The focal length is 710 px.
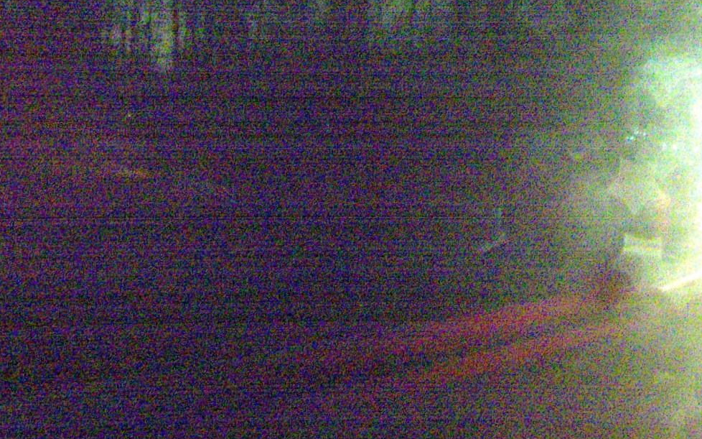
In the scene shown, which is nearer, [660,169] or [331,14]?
[660,169]

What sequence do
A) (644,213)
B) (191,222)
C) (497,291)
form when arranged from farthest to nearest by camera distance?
(191,222) > (497,291) > (644,213)

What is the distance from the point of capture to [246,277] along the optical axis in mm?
17901

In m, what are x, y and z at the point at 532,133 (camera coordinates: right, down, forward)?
(2.63, -1.19, 10.05)

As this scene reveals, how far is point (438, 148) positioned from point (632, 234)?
396 cm

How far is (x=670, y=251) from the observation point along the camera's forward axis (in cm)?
1224

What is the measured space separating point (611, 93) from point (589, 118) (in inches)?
90.2

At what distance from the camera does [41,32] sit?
11506mm

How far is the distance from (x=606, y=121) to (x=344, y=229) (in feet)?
15.0

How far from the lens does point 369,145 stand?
9.19 metres

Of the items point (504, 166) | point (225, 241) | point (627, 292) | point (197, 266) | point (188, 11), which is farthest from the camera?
point (188, 11)

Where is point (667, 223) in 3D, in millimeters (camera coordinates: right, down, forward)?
(5252, 68, 11504)

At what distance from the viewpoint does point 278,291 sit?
14.8 metres

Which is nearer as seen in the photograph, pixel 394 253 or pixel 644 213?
pixel 394 253

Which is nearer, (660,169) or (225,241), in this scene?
(660,169)

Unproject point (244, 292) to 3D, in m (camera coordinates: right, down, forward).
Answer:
(-2.09, 1.36, 14.46)

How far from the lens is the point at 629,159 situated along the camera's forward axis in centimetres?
1092

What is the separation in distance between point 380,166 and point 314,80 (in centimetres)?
1760

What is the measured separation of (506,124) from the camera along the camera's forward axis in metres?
10.5

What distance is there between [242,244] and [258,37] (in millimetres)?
12753

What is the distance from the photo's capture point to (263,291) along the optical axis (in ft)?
55.1

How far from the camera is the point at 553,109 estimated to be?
10113 mm

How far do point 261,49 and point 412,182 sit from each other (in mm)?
18308
